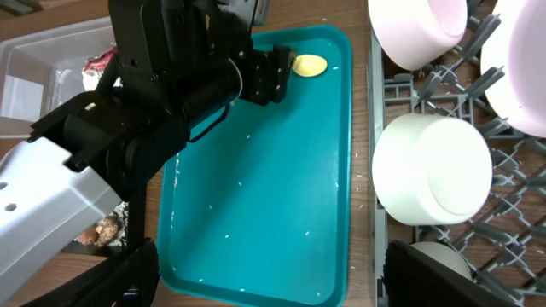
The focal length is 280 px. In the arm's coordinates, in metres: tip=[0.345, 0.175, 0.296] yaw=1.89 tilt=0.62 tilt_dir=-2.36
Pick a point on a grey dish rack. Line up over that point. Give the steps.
Grey dish rack: at (518, 182)
Going straight down, the gripper lands at: (338, 202)
Gap right in the picture ~ 0.202 m
Gap up in the picture ~ 0.029 m
Picture right, in the arm's axes = (cos(yaw), sin(yaw)) = (cos(1.89), sin(1.89)) = (-0.314, 0.949)
Picture up, in the arm's axes = (-sin(yaw), cos(yaw)) = (-0.949, -0.314)
Move = gap right * picture right + gap up * picture up = 0.202 * (-0.314, 0.949) + 0.029 * (-0.949, -0.314) = (-0.091, 0.183) m
New position = tip + move = (0.345, 0.175) + (-0.091, 0.183) = (0.254, 0.358) m
Distance to move = sqrt((-0.091)**2 + 0.183**2) = 0.204 m
Lined up already (within 0.02 m)? 0.204 >= 0.02, so no
